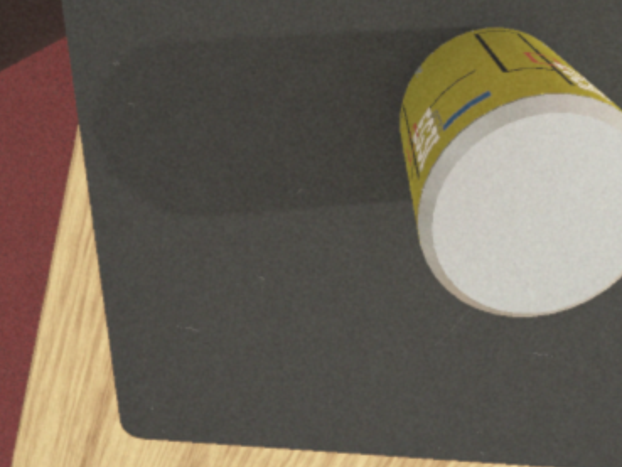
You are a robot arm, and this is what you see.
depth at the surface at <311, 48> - 29.4 cm
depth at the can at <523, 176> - 19.7 cm
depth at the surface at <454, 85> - 23.3 cm
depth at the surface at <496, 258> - 20.9 cm
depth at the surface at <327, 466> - 40.0 cm
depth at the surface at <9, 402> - 148.0 cm
